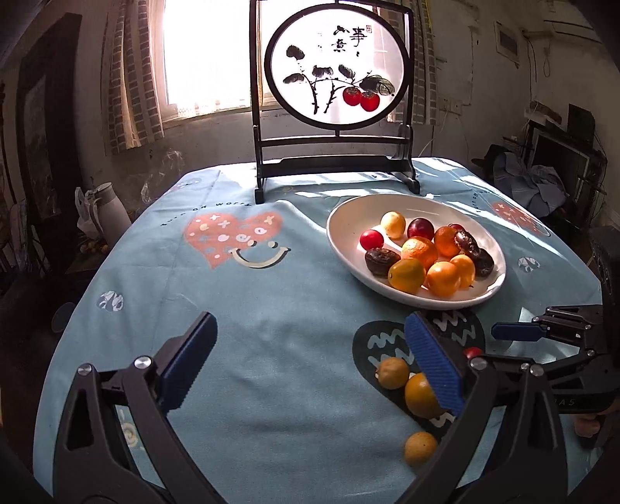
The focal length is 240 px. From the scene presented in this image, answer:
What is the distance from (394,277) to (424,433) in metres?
0.151

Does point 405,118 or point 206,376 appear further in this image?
point 405,118

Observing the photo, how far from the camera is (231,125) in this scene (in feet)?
3.106

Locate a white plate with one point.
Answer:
(349, 217)

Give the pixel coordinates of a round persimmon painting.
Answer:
(337, 65)

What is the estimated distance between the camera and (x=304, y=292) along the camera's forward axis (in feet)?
0.843

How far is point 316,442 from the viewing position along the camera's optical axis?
0.130 meters

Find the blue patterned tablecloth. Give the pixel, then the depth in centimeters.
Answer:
(271, 302), 24.3 centimeters

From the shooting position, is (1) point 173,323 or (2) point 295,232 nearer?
(1) point 173,323

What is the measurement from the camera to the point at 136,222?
370 mm

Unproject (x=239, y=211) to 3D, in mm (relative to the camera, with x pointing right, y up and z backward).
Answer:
(-124, 61, -404)

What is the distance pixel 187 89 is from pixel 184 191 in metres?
0.754

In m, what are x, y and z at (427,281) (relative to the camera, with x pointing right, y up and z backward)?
(0.134, -0.041, -0.249)

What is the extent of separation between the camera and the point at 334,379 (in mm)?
175

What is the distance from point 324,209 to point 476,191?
0.394m

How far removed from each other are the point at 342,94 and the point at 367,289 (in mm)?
397

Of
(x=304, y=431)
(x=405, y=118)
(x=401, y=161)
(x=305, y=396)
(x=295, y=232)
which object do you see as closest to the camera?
(x=304, y=431)

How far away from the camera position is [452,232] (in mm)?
277

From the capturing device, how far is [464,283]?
0.230 metres

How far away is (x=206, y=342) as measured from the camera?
3.85 inches

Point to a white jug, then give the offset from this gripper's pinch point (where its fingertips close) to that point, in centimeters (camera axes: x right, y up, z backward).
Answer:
(108, 209), offset (-74.8, 17.0, -50.9)

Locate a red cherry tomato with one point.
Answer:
[473,352]
